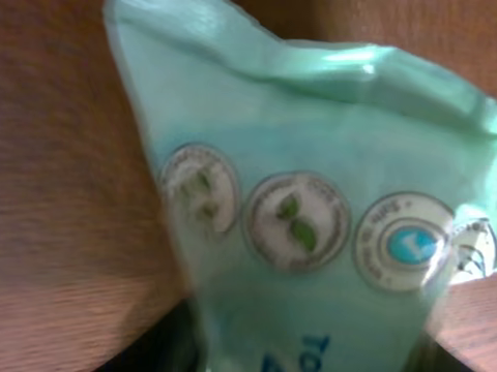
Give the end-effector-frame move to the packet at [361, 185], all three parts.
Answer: Right by 2.0 centimeters, up by 3.5 centimeters, forward by 0.6 centimeters.
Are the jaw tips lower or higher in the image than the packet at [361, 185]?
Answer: Lower.
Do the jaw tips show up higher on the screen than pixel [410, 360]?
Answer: Yes.
